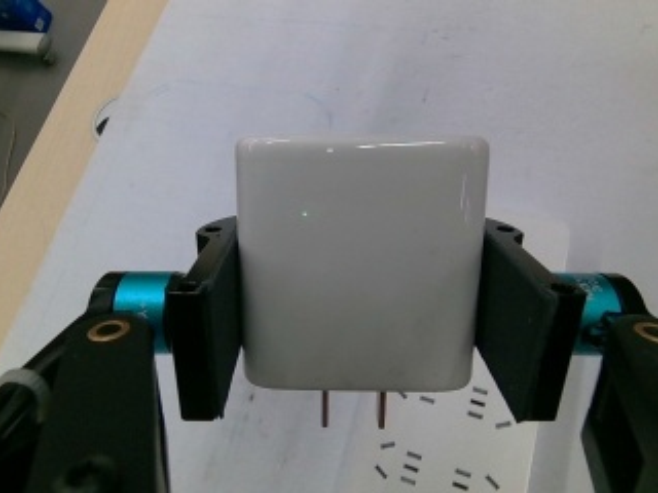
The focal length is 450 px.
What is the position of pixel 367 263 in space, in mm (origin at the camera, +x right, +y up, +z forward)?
(6, -3, 75)

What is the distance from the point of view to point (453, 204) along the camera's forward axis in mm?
74

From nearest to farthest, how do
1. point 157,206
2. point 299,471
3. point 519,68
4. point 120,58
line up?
point 299,471 → point 519,68 → point 157,206 → point 120,58

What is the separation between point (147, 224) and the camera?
0.35 metres

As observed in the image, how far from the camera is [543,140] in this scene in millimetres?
307

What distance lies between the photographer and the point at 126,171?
0.37 m

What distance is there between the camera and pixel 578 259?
280 mm

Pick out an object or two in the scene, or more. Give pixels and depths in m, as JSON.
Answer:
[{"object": "charger", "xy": [358, 276], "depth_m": 0.076}]

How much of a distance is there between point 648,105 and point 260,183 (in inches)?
12.94

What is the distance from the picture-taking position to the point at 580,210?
289 millimetres

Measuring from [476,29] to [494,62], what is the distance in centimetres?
3.4

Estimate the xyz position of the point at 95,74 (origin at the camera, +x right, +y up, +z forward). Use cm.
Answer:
(-22.6, 16.6, 42.3)

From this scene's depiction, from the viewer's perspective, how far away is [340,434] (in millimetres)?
272

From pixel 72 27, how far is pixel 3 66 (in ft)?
0.87

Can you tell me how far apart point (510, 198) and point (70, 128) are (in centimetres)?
38.5

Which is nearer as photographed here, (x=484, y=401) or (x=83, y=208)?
(x=484, y=401)

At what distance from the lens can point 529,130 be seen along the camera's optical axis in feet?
1.02

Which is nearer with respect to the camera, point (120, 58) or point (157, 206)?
point (157, 206)
